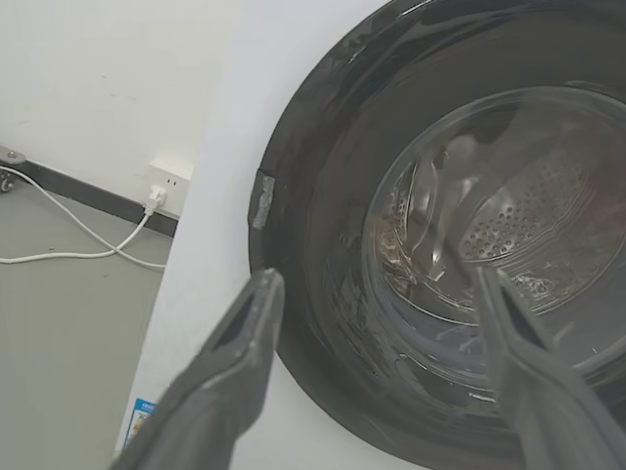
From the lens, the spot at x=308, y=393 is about 49.9 cm away.
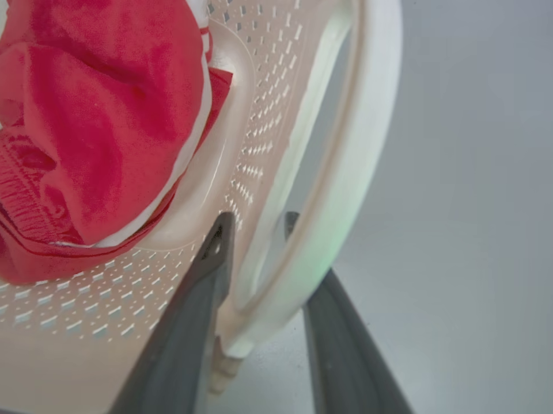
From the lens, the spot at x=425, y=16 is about 26.2 cm away.
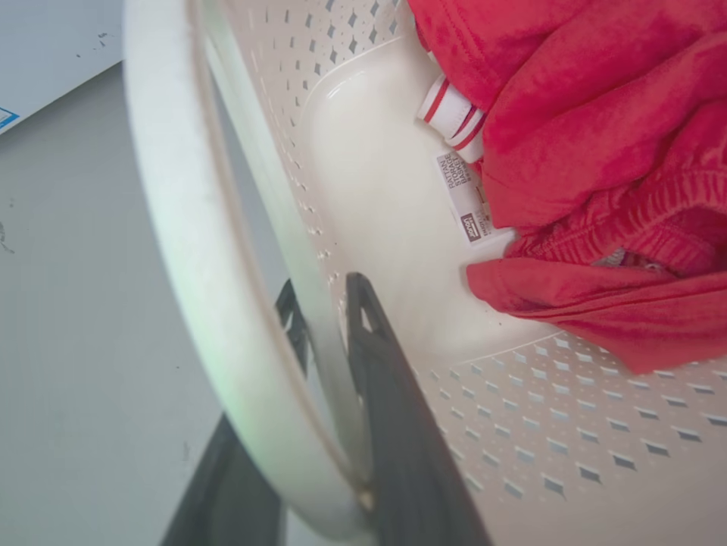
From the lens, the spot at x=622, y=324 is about 19.1 cm away.
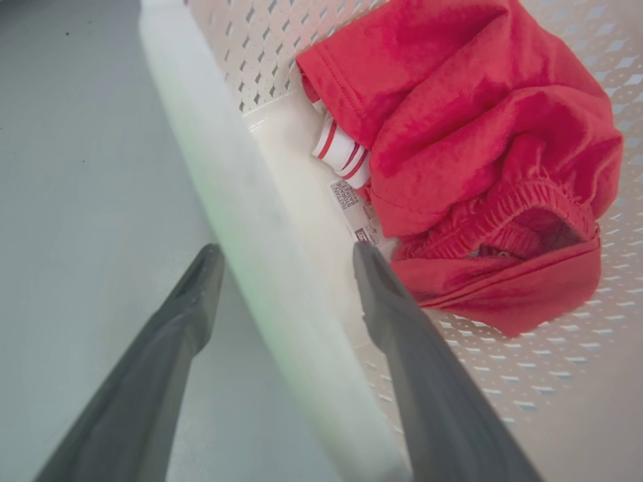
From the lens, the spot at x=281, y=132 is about 24.9 cm away.
